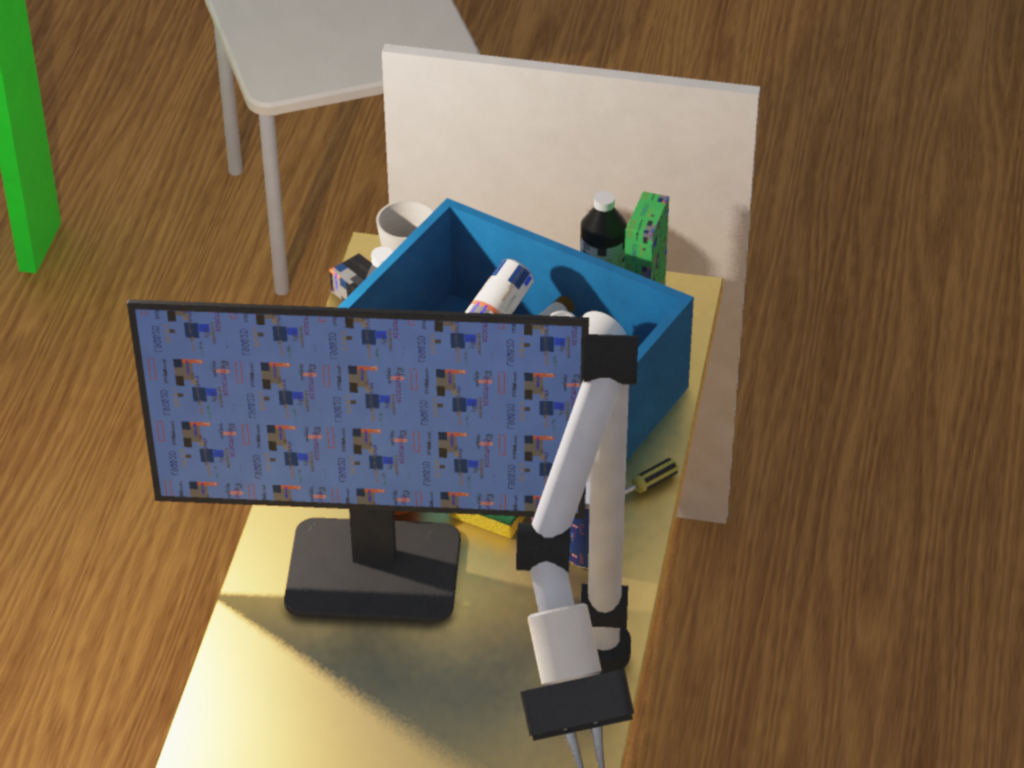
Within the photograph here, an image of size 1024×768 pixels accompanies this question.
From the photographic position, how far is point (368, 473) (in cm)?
329.1

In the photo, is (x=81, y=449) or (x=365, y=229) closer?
(x=81, y=449)

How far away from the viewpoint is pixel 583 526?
3367 millimetres

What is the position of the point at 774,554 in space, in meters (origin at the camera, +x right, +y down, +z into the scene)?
(0.453, 0.294, 4.515)

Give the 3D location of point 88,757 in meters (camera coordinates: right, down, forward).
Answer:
(-0.680, 0.600, 4.204)

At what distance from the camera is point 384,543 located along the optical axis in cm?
339.3

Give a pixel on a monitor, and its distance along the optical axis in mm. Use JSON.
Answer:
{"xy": [358, 432], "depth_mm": 3241}

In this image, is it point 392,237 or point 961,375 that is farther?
point 961,375

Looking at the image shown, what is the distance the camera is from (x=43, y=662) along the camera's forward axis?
4.348m

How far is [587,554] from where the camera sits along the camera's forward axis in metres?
3.402

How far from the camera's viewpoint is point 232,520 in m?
4.580

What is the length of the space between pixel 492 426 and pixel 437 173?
3.315ft

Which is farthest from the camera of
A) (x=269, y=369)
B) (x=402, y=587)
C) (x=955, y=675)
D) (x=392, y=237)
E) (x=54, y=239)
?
(x=54, y=239)

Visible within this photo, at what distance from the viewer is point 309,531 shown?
11.360 feet

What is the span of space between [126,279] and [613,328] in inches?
68.00

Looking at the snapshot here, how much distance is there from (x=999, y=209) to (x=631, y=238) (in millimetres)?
1733

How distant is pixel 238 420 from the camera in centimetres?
324.0

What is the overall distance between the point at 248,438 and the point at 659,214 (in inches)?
28.92
